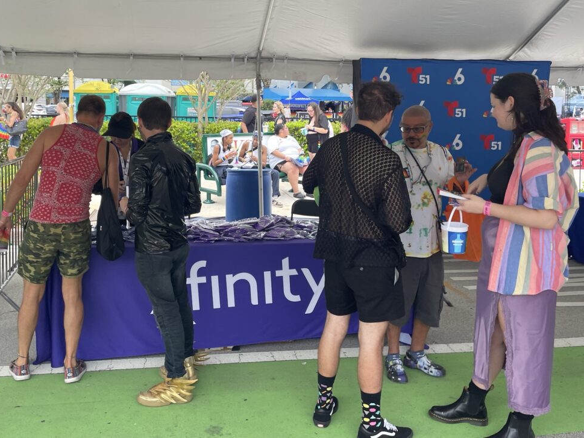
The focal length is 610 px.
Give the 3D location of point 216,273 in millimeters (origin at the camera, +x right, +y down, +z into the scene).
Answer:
(-504, 367, 4054)

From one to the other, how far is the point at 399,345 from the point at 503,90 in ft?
6.98

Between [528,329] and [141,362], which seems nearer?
[528,329]

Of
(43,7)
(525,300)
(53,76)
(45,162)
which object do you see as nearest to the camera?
(525,300)

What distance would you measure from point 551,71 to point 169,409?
18.9ft

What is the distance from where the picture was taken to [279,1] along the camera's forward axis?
15.7 ft

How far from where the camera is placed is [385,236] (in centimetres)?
284

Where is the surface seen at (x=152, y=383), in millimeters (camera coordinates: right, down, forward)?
(-854, 1005, 3697)

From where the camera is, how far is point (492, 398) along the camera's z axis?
3550 millimetres

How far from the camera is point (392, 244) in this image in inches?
113

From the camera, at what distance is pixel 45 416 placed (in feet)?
10.7

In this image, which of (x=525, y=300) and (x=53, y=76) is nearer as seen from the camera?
(x=525, y=300)

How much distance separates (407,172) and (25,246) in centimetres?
228

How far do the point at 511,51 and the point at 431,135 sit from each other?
1.17 meters

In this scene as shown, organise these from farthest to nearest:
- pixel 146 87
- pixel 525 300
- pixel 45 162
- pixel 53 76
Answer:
pixel 146 87, pixel 53 76, pixel 45 162, pixel 525 300

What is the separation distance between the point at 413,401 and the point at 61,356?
220 cm

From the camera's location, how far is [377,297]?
2.86 m

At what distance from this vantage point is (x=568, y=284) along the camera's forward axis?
6.11 m

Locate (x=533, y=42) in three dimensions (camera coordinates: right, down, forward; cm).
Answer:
(239, -175, 603)

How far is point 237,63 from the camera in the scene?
5987mm

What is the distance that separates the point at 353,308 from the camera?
303cm

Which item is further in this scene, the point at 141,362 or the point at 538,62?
the point at 538,62

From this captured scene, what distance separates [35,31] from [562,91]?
1330 inches
